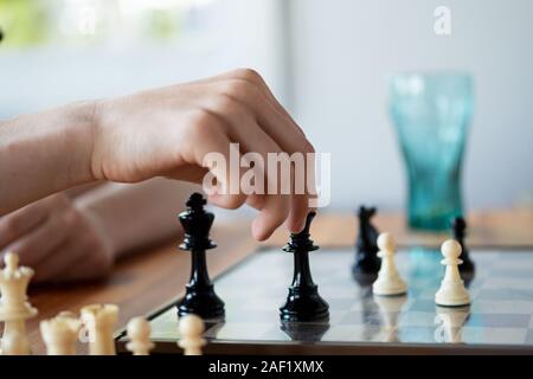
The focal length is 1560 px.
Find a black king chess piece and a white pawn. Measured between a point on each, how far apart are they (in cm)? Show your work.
Black king chess piece: pixel (199, 272), depth: about 106.4 cm
White pawn: pixel (387, 269), depth: about 109.1 cm
Offset in the image plane: about 13.0 cm
Depth offset = 109.1 - 106.4 = 2.7 cm
Distance = sqrt(offset in the image plane^2 + depth offset^2) = sqrt(13.0^2 + 2.7^2) = 13.3 cm
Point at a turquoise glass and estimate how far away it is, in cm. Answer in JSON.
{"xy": [432, 142], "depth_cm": 144.7}
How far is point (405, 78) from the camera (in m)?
1.488
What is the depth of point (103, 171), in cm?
95.8
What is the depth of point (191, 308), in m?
1.036
